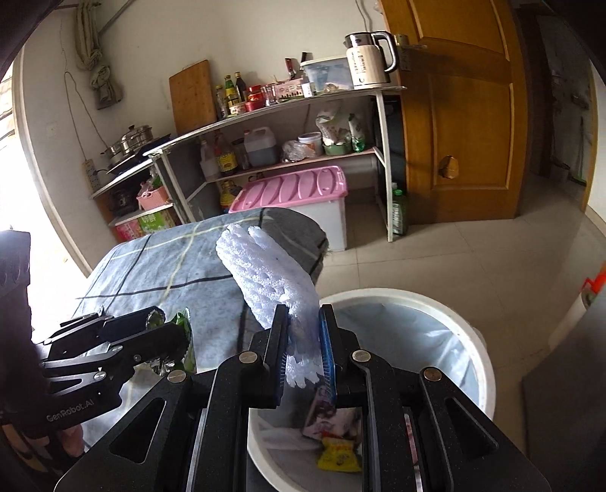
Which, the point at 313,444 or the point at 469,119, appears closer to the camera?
the point at 313,444

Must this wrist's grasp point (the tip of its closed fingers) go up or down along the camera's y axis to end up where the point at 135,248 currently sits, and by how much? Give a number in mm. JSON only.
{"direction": "up", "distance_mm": 53}

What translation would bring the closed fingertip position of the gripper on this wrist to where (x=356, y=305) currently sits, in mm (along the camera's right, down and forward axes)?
(62, 22, 130)

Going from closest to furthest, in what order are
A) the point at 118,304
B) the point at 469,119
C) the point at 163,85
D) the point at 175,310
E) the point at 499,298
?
the point at 175,310 → the point at 118,304 → the point at 499,298 → the point at 469,119 → the point at 163,85

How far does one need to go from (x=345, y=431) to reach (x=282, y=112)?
1.373 metres

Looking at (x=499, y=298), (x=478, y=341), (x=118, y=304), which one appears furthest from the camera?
(x=499, y=298)

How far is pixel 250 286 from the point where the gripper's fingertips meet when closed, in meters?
0.035

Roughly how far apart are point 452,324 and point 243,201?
101.7 centimetres

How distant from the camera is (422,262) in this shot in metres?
0.944

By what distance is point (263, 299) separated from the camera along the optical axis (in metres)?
0.122

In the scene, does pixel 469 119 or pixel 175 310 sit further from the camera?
pixel 469 119

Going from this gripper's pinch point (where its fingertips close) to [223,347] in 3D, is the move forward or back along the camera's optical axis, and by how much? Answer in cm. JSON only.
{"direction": "forward", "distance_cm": 10.9}

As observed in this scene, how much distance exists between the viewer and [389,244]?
1081mm

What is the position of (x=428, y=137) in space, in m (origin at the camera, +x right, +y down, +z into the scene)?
(0.584, -0.538, 0.855)

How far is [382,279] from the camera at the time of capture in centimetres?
93.1

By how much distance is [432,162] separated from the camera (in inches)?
36.55

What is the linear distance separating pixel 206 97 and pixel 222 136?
0.286 meters

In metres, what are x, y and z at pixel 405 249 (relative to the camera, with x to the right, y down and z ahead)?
(0.490, -0.021, 1.026)

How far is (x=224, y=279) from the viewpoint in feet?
1.086

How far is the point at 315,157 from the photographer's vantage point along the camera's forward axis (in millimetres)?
1141

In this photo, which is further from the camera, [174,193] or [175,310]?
[174,193]

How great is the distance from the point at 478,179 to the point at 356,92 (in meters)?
0.774

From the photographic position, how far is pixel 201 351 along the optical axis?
0.239 metres

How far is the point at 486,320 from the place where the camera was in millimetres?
629

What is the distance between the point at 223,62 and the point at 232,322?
4.667 ft

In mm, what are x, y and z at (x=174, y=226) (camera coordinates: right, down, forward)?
(-801, -178, 1302)

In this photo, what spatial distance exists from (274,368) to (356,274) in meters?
0.948
